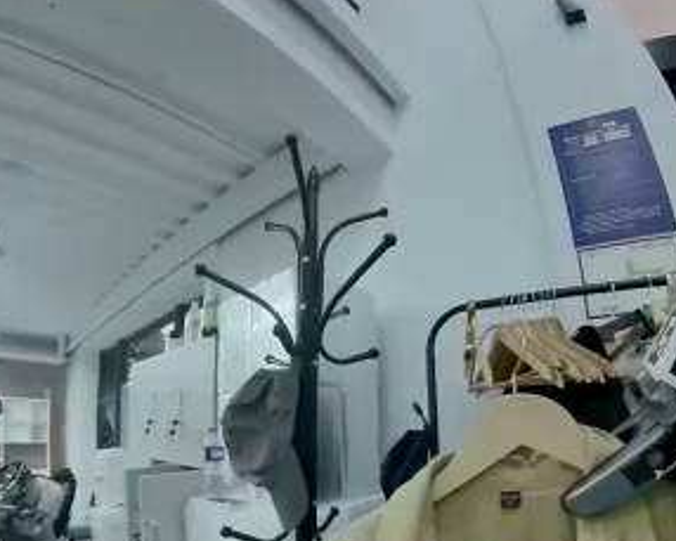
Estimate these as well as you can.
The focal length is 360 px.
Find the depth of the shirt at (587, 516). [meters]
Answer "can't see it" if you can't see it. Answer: 0.20
